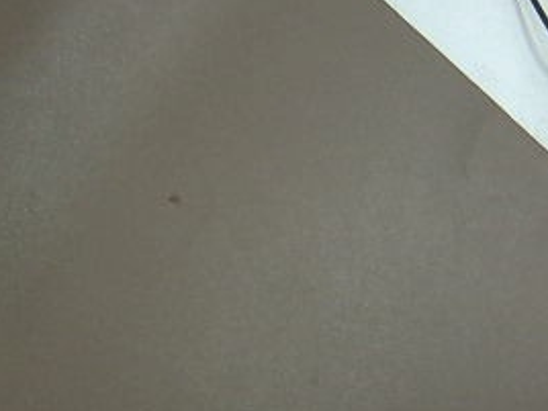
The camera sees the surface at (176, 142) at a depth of 0.292 m.
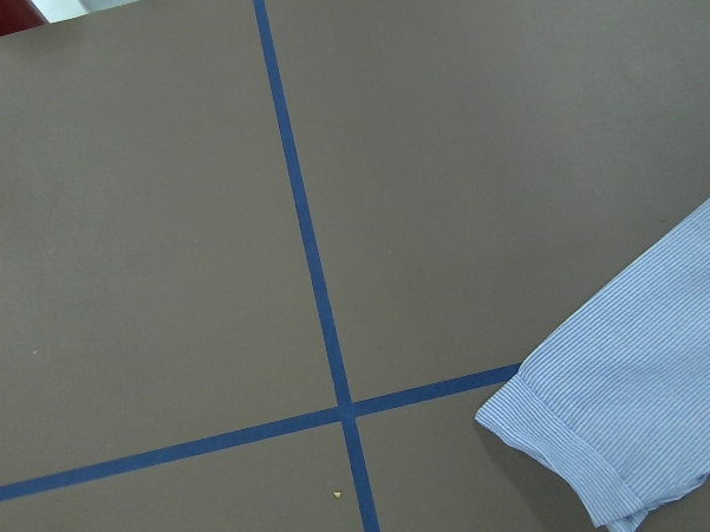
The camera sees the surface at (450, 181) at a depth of 0.426 m.
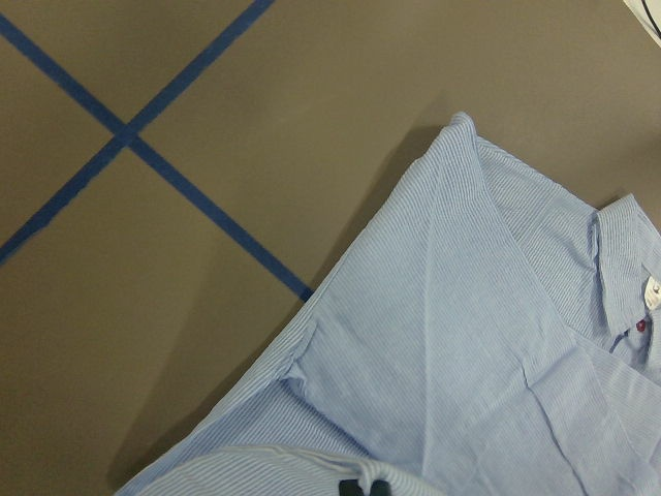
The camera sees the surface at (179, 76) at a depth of 0.322 m.
